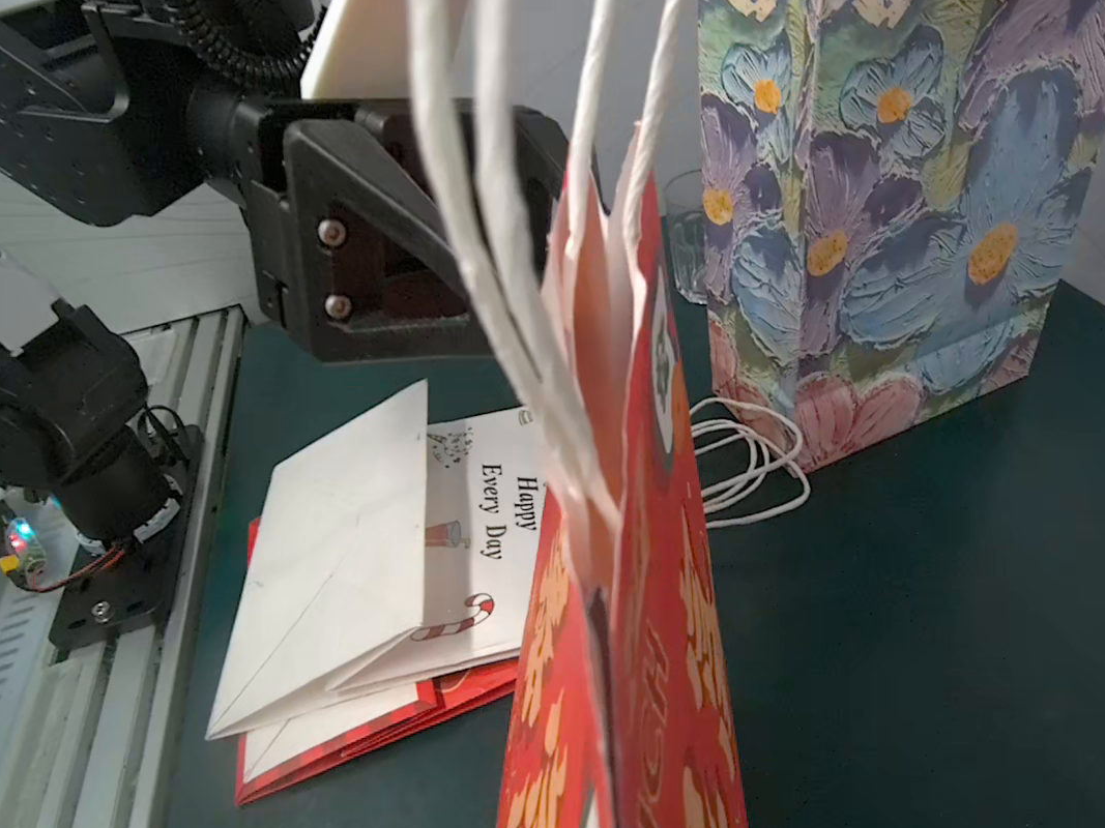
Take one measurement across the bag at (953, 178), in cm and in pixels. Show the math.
Actual size ≈ 23.4 cm
Endpoints: (704, 184), (1089, 175)
Size in pixels = √((1089 - 704)² + (184 - 175)²) = 385 px
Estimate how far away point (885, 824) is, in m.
0.323
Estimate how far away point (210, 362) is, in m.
0.668
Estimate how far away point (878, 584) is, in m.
0.418
